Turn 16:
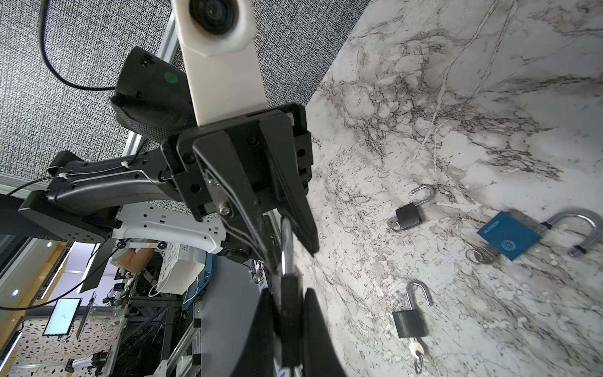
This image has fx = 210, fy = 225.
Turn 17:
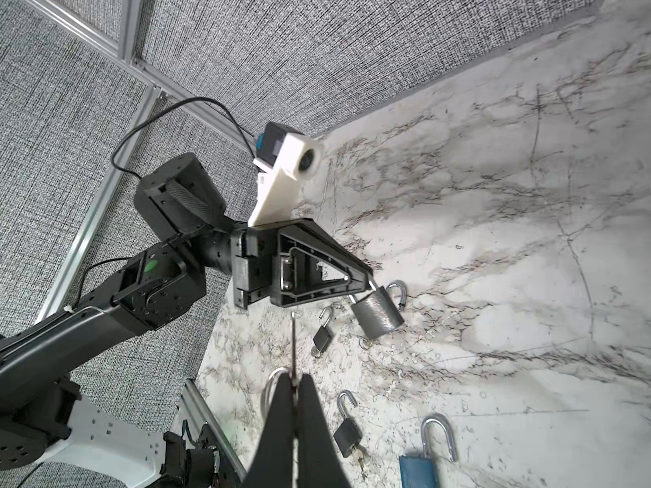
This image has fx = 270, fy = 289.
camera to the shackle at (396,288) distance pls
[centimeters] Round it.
41 centimetres

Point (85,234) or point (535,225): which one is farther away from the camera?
Point (85,234)

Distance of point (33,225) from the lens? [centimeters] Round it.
57 centimetres

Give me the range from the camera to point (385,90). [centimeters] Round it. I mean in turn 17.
58 centimetres

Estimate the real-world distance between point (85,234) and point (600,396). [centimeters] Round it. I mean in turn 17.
91 centimetres

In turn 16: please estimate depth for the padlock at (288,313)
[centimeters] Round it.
8 centimetres

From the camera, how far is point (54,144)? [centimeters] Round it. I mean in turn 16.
56 centimetres

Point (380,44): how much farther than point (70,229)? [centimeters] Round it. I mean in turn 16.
18 centimetres

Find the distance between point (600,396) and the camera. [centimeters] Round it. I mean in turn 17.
24 centimetres

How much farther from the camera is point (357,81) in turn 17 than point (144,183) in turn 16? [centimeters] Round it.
32 centimetres

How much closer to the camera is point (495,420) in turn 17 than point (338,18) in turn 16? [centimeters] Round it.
36 centimetres

